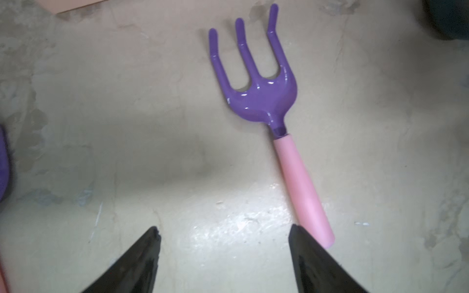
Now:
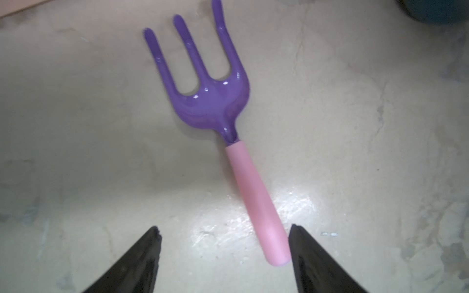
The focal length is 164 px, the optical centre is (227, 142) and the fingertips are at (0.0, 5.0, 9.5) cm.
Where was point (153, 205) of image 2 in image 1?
[202, 192]
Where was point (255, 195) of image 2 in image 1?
[300, 185]
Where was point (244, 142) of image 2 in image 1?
[291, 137]
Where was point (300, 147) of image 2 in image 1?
[338, 142]
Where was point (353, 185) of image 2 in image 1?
[384, 179]
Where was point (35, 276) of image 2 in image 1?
[86, 257]
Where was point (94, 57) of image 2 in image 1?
[152, 52]
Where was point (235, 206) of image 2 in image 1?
[278, 195]
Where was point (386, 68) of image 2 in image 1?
[414, 75]
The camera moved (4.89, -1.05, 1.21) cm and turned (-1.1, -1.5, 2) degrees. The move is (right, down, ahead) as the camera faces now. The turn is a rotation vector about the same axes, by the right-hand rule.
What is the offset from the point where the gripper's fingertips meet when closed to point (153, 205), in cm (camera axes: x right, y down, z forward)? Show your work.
In image 1: (202, 192)
Lens distortion: small
With the camera's turn undone = (202, 192) rotated by (1.1, 1.5, -2) degrees = (208, 189)
Shift in x = 208 - 153 = 55 px
Pixels from centre = 208 - 227 = -19 px
Depth = (focal length * move right - pixels from centre * move ahead) / shift = (164 * 4.89 - (-19) * 1.21) / 55 = (801.96 - (-22.99)) / 55 = 824.95 / 55 = 15.0 cm
Right of the camera: about -6.8 cm
Down from the camera: about 5.4 cm
From the fingertips = (right, down, depth) - fingertips = (-6.8, 5.4, 15.0) - (0.0, 5.0, 9.5) = (-6.8, 0.4, 5.5) cm
Between the fingers? no
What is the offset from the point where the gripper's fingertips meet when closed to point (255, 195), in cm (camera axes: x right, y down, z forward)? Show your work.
In image 1: (300, 185)
Lens distortion: small
With the camera's turn undone = (300, 185) rotated by (1.1, 1.5, -2) degrees = (306, 179)
Shift in x = 306 - 255 = 51 px
Pixels from centre = 306 - 227 = 79 px
Depth = (focal length * move right - pixels from centre * move ahead) / shift = (164 * 4.89 - 79 * 1.21) / 51 = (801.96 - 95.59) / 51 = 706.37 / 51 = 13.9 cm
Right of the camera: about 2.4 cm
Down from the camera: about 4.2 cm
From the fingertips = (right, down, depth) - fingertips = (2.4, 4.2, 13.9) - (0.0, 5.0, 9.5) = (2.4, -0.8, 4.4) cm
Between the fingers? no
